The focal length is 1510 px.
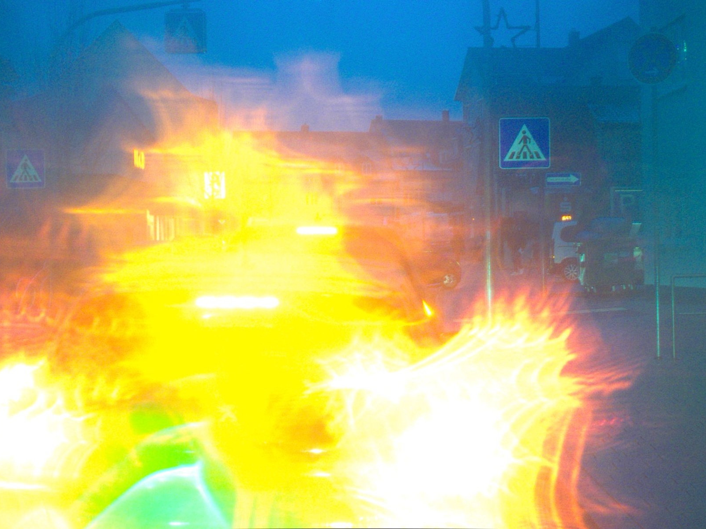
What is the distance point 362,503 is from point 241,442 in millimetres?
387

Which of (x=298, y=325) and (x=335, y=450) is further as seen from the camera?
(x=298, y=325)

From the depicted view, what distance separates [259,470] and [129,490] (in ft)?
1.22

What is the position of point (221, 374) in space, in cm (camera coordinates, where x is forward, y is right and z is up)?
(449, -39, -32)

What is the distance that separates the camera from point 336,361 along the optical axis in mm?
4533

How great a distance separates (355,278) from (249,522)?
3.98ft

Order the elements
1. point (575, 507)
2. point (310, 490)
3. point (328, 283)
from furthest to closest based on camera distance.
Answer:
point (575, 507)
point (328, 283)
point (310, 490)

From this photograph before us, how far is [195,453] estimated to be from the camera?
422cm

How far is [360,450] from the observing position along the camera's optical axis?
429 centimetres

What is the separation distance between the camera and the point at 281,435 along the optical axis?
4254 mm

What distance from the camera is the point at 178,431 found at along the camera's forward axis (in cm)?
425

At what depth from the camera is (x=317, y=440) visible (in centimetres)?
428

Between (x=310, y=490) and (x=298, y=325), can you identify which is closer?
(x=310, y=490)

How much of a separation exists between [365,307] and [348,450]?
68 cm

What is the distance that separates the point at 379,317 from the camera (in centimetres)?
478

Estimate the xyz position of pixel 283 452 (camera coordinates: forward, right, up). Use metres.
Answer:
(4.20, -0.19, -0.52)

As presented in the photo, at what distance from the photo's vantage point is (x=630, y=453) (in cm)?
1023

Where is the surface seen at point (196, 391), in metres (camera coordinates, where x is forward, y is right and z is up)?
(4.48, -0.46, -0.37)

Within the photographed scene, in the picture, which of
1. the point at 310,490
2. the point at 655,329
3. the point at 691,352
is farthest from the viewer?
the point at 655,329

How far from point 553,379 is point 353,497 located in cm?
1156

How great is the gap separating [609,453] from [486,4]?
1271 cm

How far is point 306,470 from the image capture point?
13.9 ft

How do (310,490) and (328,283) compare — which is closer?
(310,490)
